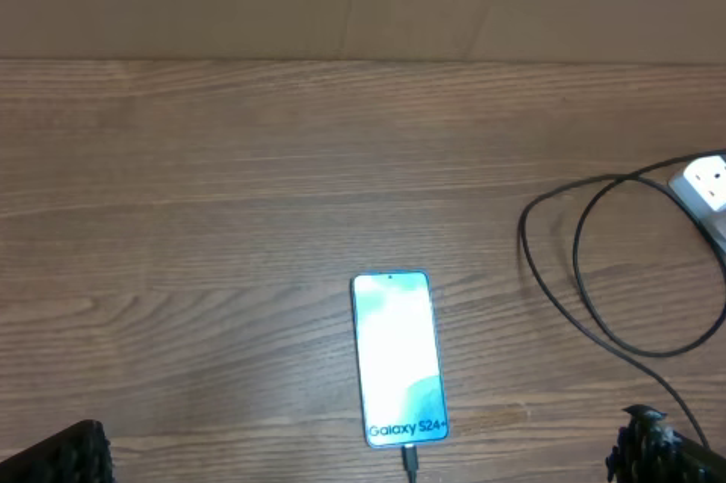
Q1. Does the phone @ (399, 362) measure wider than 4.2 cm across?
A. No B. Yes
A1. B

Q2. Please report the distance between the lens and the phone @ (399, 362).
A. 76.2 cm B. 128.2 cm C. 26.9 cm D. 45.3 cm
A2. D

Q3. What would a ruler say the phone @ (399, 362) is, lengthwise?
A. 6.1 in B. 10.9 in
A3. A

